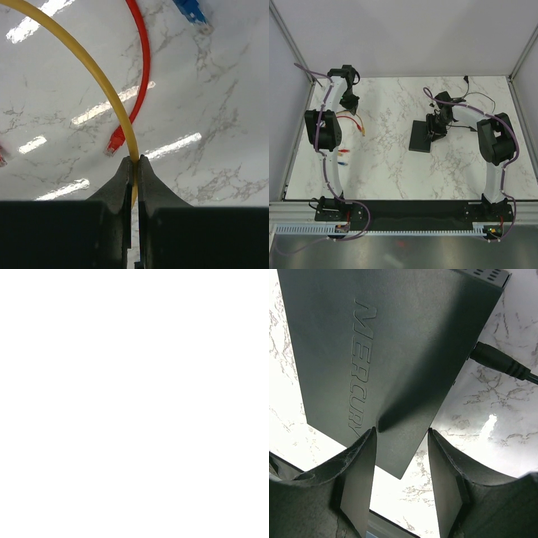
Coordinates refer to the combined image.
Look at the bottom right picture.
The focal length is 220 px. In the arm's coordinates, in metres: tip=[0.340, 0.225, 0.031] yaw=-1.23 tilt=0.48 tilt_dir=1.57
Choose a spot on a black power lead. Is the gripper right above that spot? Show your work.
Black power lead: at (506, 370)
Where the gripper would land: (401, 434)
Error right in the picture: about 0.050 m
Error up in the picture: about 0.062 m
Picture right, in the arm's axes = (cos(yaw), sin(yaw)) = (cos(-1.23), sin(-1.23)) = (0.334, -0.942)
Picture up, in the arm's axes = (-sin(yaw), cos(yaw)) = (0.942, 0.334)
Move = error right * picture right + error up * picture up = 0.050 * (0.334, -0.942) + 0.062 * (0.942, 0.334) = (0.075, -0.026) m
Target = tip + move = (0.340, 0.225) + (0.075, -0.026) = (0.415, 0.199) m
Distance to move = sqrt(0.075^2 + (-0.026)^2) = 0.079 m
Lined up (within 0.02 m)? 0.079 >= 0.02, so no
